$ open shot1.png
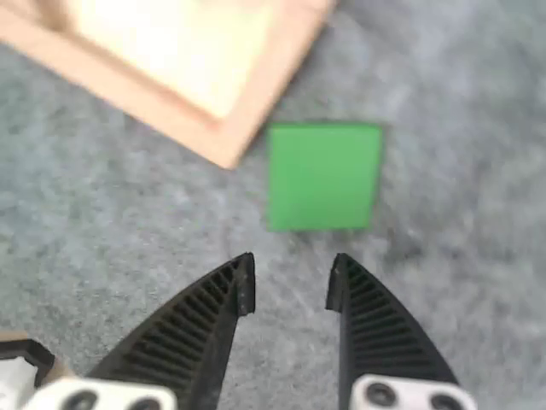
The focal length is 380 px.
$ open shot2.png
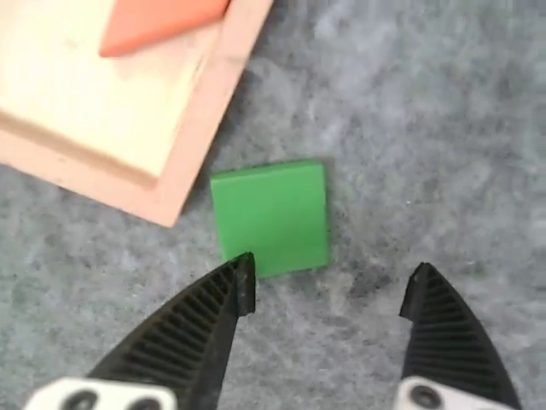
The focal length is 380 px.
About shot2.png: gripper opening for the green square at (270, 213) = 0.036 m
